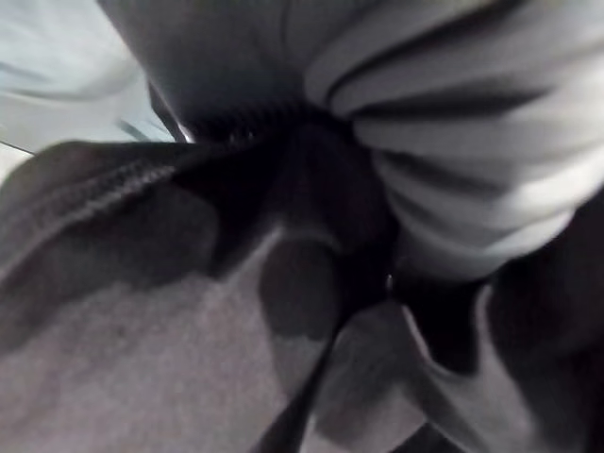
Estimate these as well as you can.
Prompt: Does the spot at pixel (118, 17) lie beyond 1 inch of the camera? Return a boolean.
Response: True

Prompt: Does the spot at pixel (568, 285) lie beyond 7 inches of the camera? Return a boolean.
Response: False

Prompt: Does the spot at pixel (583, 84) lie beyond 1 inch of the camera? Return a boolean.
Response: True

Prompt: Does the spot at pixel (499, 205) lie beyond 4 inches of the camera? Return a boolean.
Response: False

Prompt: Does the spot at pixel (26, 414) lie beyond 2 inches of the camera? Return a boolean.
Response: True

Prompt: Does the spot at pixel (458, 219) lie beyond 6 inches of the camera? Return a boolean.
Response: False

